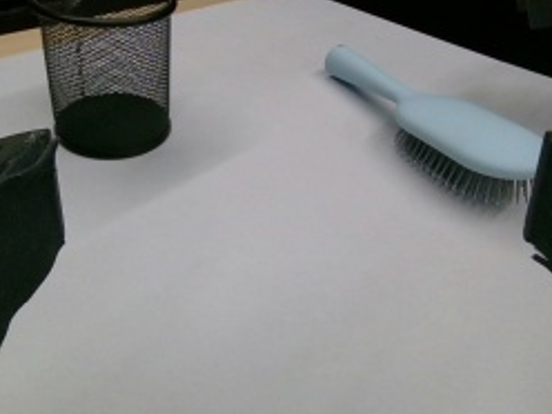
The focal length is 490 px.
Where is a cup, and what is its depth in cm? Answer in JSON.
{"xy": [101, 47], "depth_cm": 28.3}
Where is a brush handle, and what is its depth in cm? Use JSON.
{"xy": [350, 65], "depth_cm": 44.1}
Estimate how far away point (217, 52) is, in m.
0.493
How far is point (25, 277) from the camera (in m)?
0.078
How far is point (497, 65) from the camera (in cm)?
55.4
